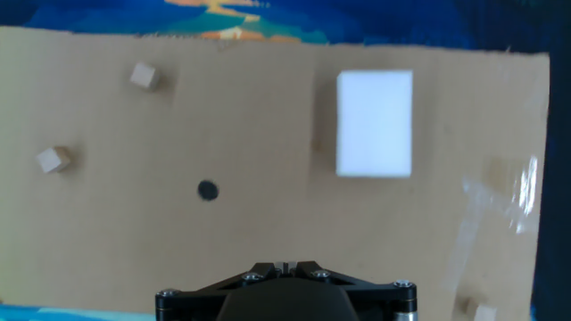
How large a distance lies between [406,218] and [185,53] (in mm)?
291

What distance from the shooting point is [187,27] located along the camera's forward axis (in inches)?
16.76

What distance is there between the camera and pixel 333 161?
426 millimetres

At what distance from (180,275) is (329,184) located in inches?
7.33

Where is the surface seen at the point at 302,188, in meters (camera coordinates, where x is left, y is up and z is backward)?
(-0.014, -0.024, -0.427)

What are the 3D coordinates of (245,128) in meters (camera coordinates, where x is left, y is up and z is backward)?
(0.046, 0.040, -0.425)

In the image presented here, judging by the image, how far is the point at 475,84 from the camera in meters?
0.42

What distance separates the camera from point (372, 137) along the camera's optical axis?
0.39 metres

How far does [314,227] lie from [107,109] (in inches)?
9.87

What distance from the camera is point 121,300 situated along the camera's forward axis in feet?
1.41

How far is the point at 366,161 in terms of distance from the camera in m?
0.39

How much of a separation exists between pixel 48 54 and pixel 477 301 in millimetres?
516

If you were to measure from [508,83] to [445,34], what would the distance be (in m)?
0.08

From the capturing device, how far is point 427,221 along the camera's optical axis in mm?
428

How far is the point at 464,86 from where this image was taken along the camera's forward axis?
16.70 inches

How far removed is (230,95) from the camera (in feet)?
1.39

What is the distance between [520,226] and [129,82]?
0.44 m

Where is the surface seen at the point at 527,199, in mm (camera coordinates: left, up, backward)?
(-253, -35, -428)
